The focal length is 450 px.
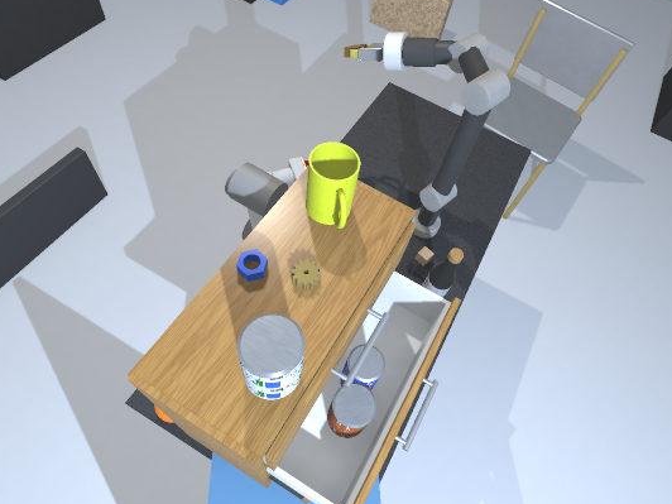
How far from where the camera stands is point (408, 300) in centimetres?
93.5

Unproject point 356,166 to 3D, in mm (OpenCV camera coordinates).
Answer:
(31, -126, 662)

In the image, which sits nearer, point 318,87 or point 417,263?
point 417,263

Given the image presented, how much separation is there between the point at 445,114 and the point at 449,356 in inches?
40.11

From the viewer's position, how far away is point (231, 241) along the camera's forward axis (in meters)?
2.122

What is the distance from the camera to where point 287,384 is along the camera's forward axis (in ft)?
1.747

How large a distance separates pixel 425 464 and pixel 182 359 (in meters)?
1.414

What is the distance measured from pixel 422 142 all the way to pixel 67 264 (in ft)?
5.162

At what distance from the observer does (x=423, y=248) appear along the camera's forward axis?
3.942 ft

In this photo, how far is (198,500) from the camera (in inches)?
62.85

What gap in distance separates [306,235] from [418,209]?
0.629 meters

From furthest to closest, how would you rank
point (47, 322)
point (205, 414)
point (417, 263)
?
point (47, 322)
point (417, 263)
point (205, 414)

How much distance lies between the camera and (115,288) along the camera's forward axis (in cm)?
195.4

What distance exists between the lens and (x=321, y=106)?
263.3 centimetres

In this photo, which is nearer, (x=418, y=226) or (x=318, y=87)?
(x=418, y=226)

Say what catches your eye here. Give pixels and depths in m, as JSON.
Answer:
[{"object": "gear", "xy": [306, 274], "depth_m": 0.652}, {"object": "can", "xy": [351, 409], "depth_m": 0.748}, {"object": "mug", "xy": [331, 191], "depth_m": 0.647}]

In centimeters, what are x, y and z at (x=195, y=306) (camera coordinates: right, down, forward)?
(-19.2, 7.4, 63.1)

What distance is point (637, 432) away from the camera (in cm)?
185.5
